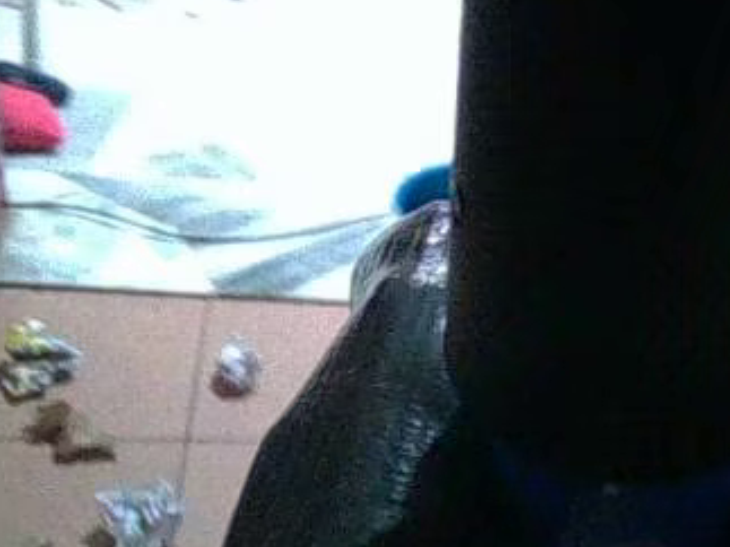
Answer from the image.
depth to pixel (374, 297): 73 mm
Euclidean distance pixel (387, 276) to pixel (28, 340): 1203 mm
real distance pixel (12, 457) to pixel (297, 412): 1112 mm
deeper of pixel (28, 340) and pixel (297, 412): pixel (28, 340)
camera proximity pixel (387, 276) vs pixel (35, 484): pixel (387, 276)
